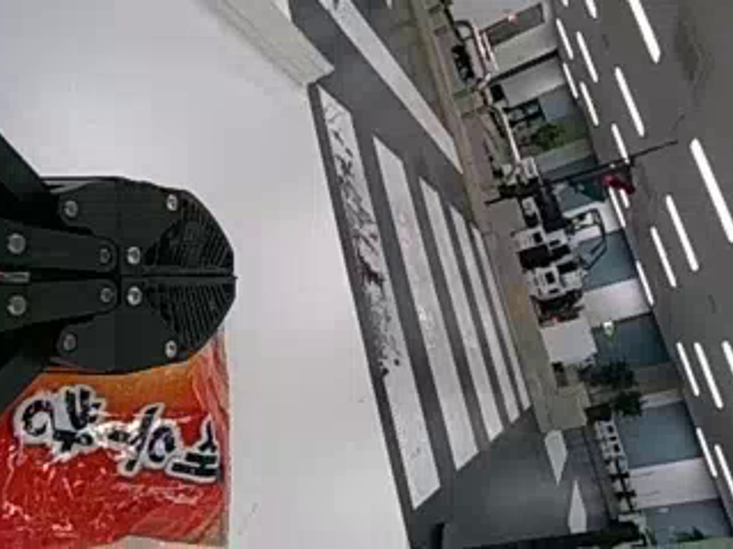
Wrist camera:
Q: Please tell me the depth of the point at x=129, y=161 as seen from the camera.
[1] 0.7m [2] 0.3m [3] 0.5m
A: 2
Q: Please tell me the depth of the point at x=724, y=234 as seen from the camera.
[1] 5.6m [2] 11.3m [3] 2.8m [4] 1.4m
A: 1
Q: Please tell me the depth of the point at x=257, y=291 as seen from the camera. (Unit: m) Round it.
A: 0.4m
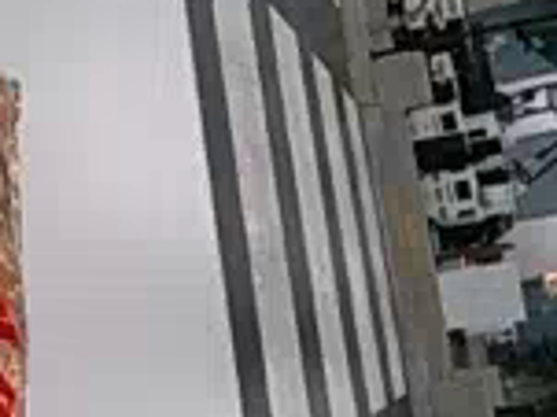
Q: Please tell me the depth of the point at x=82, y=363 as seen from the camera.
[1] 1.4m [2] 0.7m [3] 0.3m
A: 3
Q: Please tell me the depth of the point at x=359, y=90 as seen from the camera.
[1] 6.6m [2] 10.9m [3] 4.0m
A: 1
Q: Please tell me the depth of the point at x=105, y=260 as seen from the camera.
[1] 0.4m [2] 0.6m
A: 1
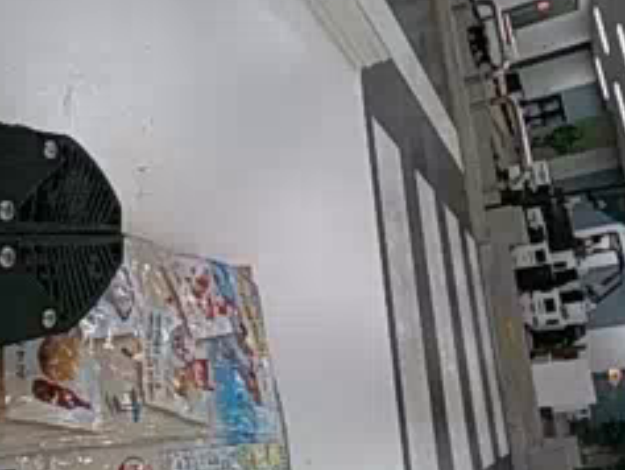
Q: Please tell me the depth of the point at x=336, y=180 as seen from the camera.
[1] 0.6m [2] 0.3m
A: 1
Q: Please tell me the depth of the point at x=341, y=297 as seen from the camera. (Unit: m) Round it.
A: 0.5m
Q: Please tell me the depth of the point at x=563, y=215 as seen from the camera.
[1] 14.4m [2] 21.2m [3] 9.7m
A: 3
